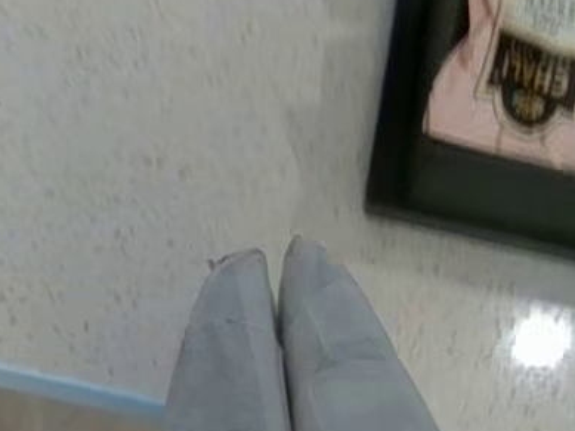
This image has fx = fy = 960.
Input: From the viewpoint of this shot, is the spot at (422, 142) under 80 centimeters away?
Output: yes
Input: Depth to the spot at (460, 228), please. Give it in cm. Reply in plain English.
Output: Approximately 45.4 centimeters.
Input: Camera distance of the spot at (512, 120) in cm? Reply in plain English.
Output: Approximately 41.8 centimeters.
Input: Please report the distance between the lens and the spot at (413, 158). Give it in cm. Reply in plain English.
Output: The camera is 42.8 centimeters from the spot at (413, 158).
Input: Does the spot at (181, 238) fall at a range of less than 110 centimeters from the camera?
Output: yes
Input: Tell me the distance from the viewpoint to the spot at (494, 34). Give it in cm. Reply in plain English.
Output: Somewhere near 41.0 centimeters.
